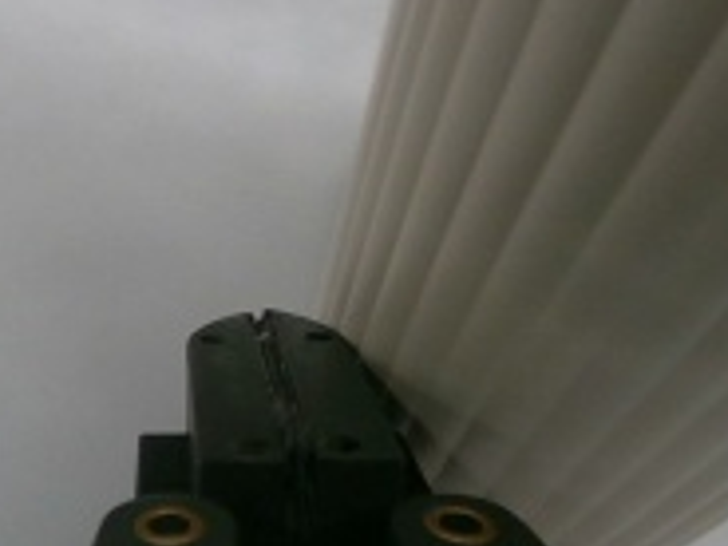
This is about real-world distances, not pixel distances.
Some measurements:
1. Let me check the distance from the spot at (215, 409) to the spot at (81, 132). Use a full sentence.
The Euclidean distance from the spot at (215, 409) to the spot at (81, 132) measures 95 mm.
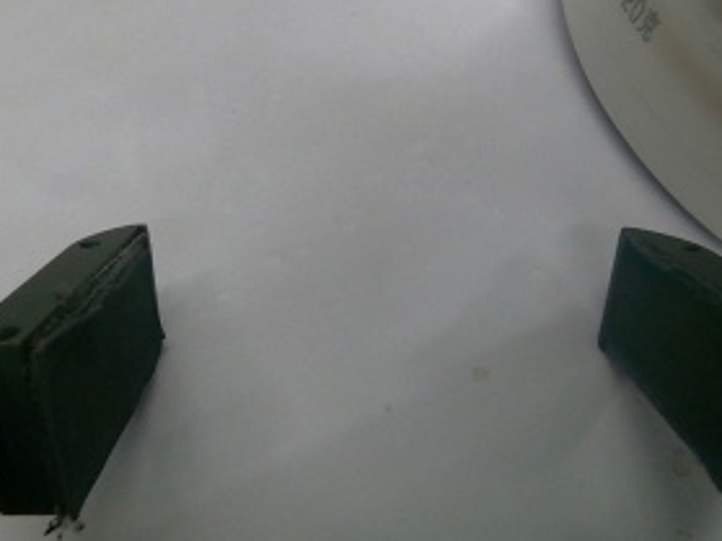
2. Let me check the distance from the spot at (498, 503) to the spot at (609, 213). Use a full sentence.
The Euclidean distance from the spot at (498, 503) to the spot at (609, 213) measures 62 mm.
